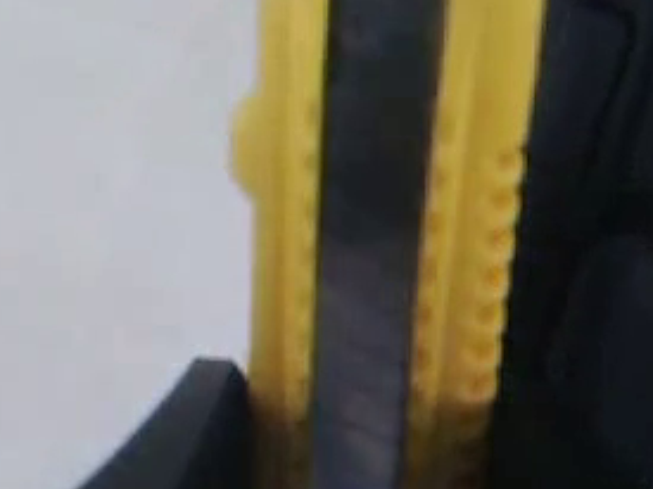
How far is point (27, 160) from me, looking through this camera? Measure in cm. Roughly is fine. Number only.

25

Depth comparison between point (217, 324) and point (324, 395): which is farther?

point (217, 324)

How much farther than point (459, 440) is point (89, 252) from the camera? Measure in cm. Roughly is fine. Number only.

13

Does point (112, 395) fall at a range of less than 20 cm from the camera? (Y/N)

N

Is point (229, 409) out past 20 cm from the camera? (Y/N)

N

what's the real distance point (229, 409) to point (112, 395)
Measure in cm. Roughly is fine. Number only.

14

